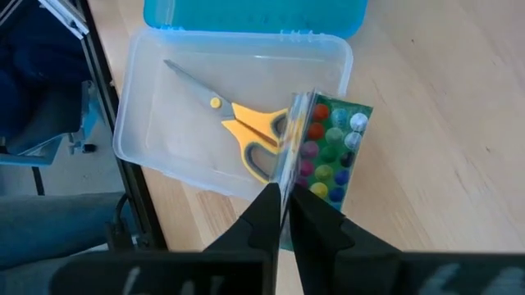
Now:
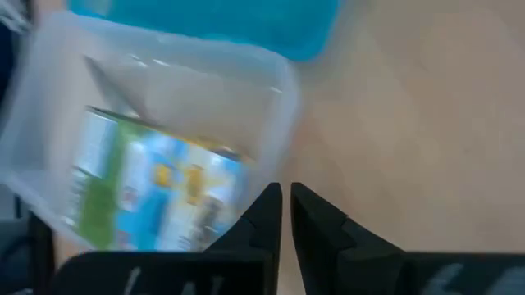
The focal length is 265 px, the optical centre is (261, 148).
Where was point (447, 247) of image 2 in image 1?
[440, 153]
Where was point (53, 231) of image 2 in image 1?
[149, 190]
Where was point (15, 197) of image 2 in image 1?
[115, 169]
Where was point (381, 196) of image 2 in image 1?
[397, 128]
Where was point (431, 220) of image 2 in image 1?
[430, 138]
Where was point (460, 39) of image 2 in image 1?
[443, 21]
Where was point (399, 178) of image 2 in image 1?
[408, 115]
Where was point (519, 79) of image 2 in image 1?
[480, 44]
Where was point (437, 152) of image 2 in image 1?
[431, 96]
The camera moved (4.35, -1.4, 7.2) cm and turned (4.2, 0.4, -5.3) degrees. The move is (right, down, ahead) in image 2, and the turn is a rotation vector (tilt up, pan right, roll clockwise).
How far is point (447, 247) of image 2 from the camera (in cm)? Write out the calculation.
In image 1: (440, 153)
Lens distortion: small
With the camera's turn undone = (440, 153) rotated by (-4.2, -0.4, 5.3) degrees = (436, 189)
Shift in y = 189 - 247 = -58 px
Pixels from centre = 189 - 148 = 41 px
Depth = (focal length * move down - pixels from centre * move ahead) / shift = (265 * (-1.4) - 41 * 7.2) / (-58) = (-371 - 295.2) / (-58) = -666.2 / (-58) = 11.5 cm
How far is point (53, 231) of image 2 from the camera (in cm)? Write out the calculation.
In image 1: (149, 190)
Lens distortion: small
With the camera's turn undone = (149, 190) rotated by (-4.2, -0.4, 5.3) degrees = (141, 199)
Shift in x = 141 - 53 = 88 px
Pixels from centre = 141 - 261 = -120 px
Depth = (focal length * move right - pixels from centre * move ahead) / shift = (265 * 4.35 - (-120) * 7.2) / 88 = (1152.75 - (-864)) / 88 = 2016.75 / 88 = 22.9 cm
